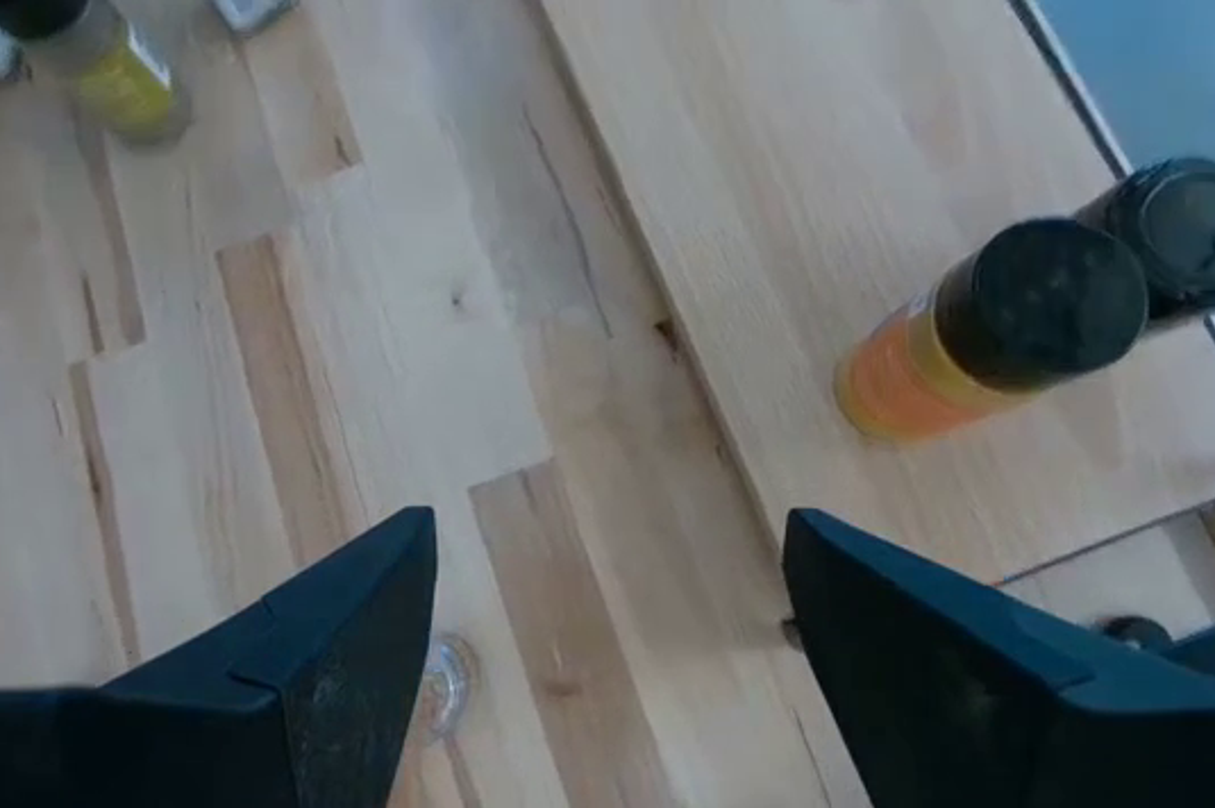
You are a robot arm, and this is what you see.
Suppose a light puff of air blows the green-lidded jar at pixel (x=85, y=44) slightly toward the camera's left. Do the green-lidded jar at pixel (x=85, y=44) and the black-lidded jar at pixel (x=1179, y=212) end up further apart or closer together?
Further apart
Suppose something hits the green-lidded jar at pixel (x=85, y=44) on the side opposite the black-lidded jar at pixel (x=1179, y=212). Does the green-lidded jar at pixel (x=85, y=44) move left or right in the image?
Right
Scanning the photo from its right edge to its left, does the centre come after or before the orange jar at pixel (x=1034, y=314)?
After
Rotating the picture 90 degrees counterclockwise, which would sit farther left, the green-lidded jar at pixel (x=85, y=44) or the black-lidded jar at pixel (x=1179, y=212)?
The green-lidded jar
